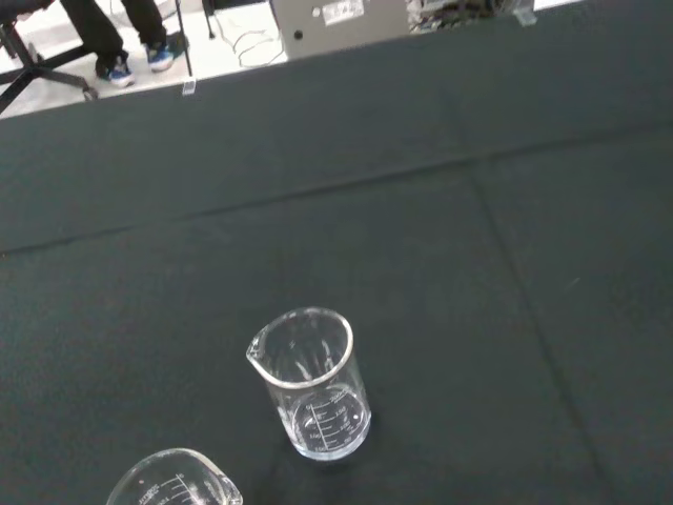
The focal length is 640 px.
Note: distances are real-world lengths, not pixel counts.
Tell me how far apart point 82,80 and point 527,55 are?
7.401ft

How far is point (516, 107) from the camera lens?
0.761m

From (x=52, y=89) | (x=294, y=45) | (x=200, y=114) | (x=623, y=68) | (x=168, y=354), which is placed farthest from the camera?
(x=52, y=89)

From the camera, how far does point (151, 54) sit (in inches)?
108.52

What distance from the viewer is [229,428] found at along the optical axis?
1.647 ft

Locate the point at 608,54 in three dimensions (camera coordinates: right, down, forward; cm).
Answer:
(33.7, -25.0, 81.3)

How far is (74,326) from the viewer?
618 millimetres

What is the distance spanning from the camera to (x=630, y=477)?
0.421 m

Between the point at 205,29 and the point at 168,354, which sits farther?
the point at 205,29

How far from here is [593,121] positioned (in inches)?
28.13

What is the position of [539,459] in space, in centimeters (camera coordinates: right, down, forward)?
(13.6, 14.0, 44.0)

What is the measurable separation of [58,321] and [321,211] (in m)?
0.280

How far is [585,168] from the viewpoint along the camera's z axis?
658 mm

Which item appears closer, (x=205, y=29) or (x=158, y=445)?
(x=158, y=445)

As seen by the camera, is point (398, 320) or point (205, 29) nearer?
point (398, 320)

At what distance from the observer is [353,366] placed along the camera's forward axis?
16.76 inches

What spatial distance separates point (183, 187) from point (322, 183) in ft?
0.555

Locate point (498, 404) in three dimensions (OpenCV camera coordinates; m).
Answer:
(0.118, 0.112, 0.476)

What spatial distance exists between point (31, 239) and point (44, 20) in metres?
2.703

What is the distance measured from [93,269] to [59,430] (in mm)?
195

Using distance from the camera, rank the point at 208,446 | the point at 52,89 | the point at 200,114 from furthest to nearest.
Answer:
1. the point at 52,89
2. the point at 200,114
3. the point at 208,446

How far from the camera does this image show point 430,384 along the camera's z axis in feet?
1.635

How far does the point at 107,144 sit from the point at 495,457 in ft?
2.152
